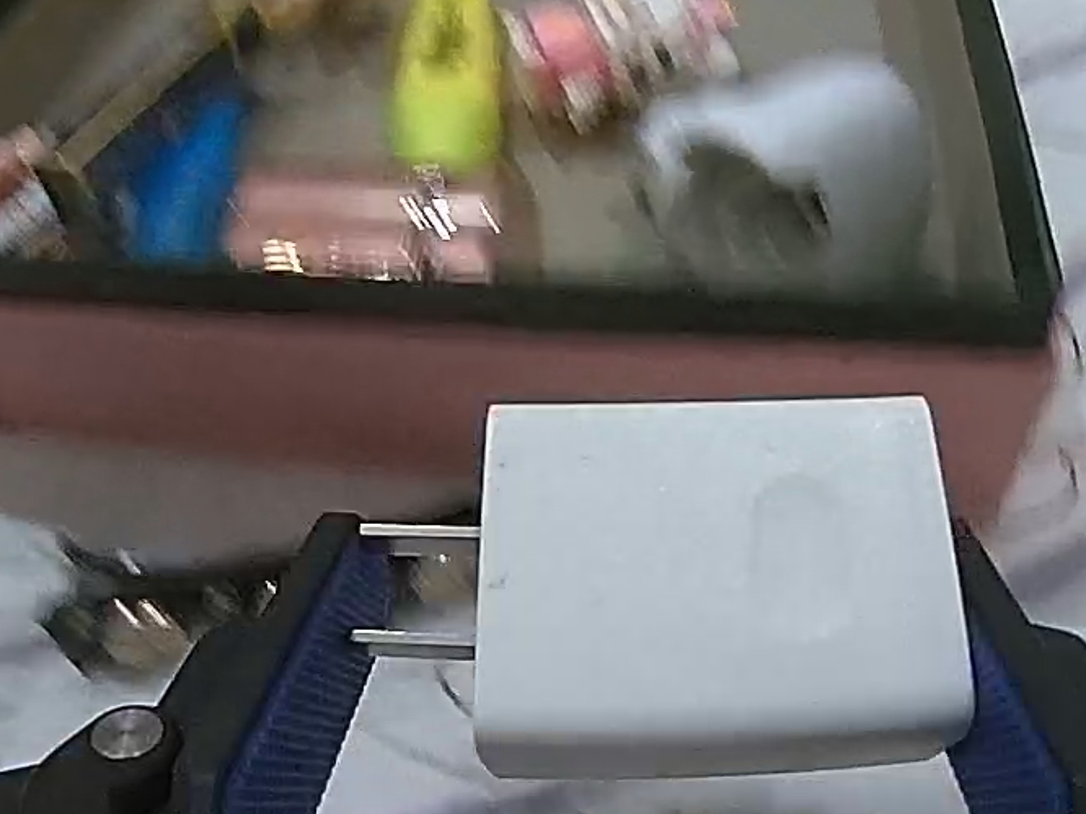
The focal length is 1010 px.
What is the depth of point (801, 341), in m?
0.149
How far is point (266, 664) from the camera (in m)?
0.083
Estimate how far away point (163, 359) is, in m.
0.174
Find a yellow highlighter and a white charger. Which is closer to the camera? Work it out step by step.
Yellow highlighter: pixel (452, 36), depth ≈ 26.8 cm
White charger: pixel (715, 589), depth ≈ 9.5 cm
Depths: 9.5 < 26.8
Closer: white charger
